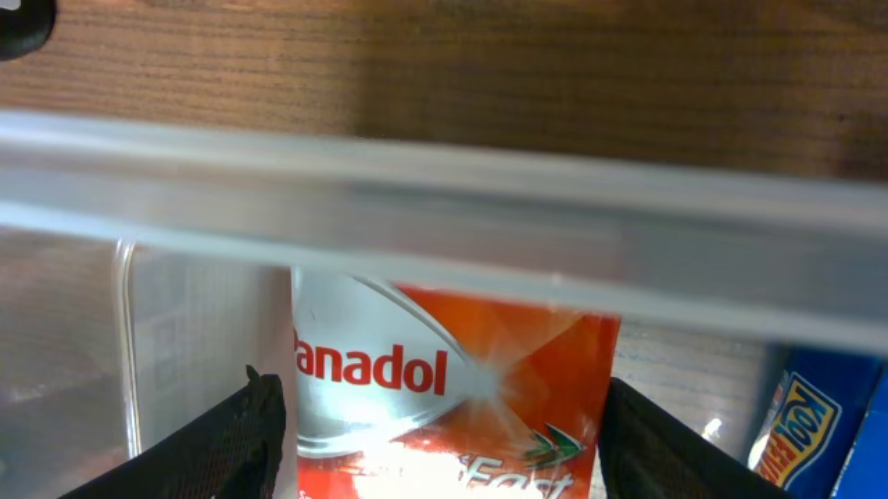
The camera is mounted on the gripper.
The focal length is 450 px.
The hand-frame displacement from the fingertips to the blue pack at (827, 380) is 8 cm to the right, 1 cm up and 0 cm forward.
